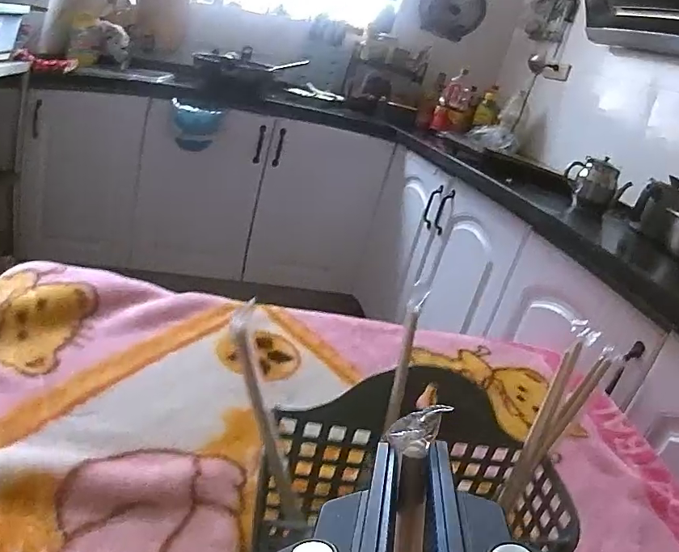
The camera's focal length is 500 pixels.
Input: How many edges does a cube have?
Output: A cube has twelve edges.
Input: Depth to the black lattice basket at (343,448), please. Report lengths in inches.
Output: about 10.8 inches
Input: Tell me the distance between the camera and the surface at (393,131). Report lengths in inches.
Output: about 63.3 inches
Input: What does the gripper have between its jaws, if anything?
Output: It is holding a thin brown stick with clear plastic wrap at its tip.
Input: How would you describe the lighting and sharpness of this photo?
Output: Bright window behind, slightly soft focus
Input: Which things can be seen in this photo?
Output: There are a black basket, plastic-tipped sticks, a patterned pink blanket, white cabinets, a dark countertop, a pan, bottles and a metal kettle.
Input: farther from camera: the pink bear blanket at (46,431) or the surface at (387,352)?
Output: the surface at (387,352)
